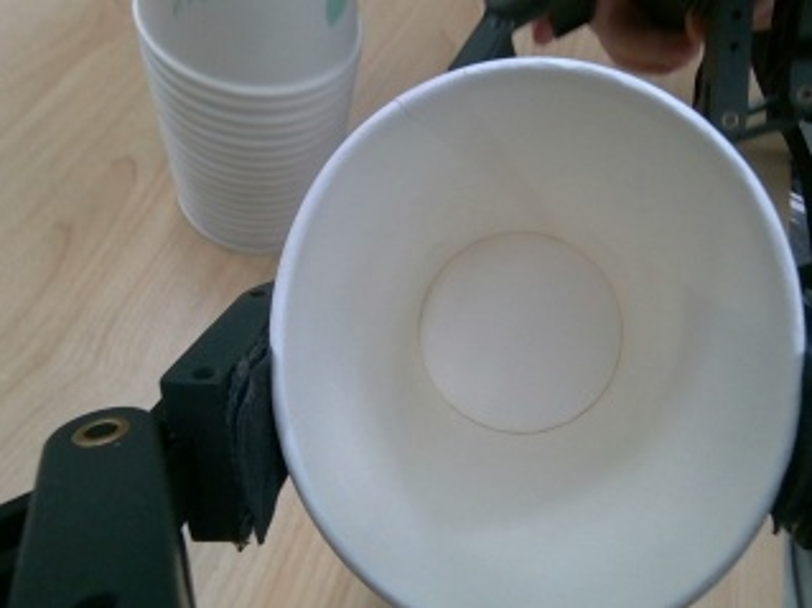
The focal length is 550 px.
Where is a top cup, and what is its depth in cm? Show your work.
Location: (260, 47)
Edges: (148, 47), (355, 47)
Apparent size = 355 - 148 = 207 px
True size ~ 6.2 cm
Depth = focal length * true size / apparent size = 550 * 6.2 / 207 = 16.5 cm
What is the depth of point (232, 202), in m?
0.22
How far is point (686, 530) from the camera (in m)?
0.08
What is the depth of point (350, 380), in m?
0.09
